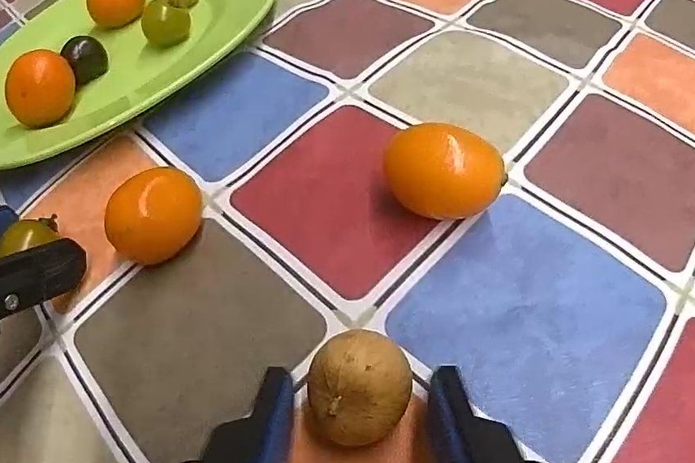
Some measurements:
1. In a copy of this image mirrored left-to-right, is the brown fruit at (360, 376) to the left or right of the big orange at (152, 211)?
Left
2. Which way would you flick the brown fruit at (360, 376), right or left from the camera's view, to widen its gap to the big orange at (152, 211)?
Right
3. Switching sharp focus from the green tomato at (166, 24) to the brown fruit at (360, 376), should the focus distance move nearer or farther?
Nearer
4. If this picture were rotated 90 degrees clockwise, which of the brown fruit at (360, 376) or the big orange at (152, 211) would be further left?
The brown fruit
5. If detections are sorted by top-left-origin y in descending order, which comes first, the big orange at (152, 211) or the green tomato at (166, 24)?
The big orange
